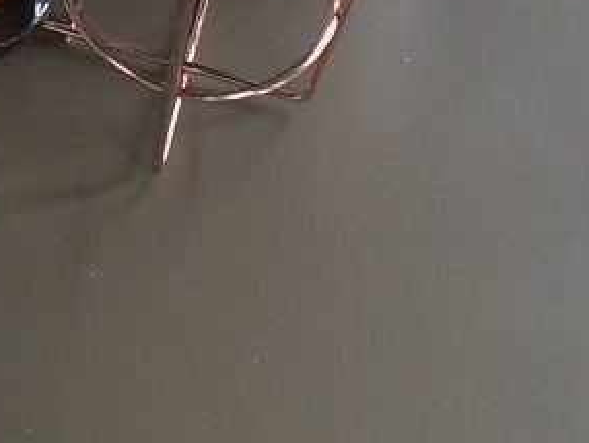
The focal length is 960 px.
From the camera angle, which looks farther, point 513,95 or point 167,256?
point 513,95

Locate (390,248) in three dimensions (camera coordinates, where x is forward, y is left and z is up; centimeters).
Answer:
(35.1, -3.5, -1.0)

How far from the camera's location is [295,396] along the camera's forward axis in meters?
0.323

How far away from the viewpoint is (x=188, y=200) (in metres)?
0.341

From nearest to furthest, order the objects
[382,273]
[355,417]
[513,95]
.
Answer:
[355,417], [382,273], [513,95]

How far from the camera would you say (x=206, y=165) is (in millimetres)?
348

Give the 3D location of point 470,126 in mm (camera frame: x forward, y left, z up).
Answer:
(377, -69, 37)

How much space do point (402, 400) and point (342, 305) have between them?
40mm

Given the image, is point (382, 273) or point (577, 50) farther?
point (577, 50)

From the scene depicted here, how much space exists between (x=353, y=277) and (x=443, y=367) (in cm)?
4.6

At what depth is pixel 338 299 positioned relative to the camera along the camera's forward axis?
1.114ft

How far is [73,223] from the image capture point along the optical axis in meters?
0.329

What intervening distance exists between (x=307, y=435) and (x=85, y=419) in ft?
0.241

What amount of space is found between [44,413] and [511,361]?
0.540 ft

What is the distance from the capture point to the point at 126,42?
35.8cm

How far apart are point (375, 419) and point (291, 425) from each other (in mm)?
30

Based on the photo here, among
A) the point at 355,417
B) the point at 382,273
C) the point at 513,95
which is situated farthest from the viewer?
the point at 513,95

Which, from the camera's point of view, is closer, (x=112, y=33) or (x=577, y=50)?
(x=112, y=33)

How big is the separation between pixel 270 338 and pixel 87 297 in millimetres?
63

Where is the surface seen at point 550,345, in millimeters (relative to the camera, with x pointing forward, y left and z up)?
(350, -95, -46)

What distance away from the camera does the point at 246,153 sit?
353mm

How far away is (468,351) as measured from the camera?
343 millimetres

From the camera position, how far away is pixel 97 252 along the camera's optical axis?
0.328m
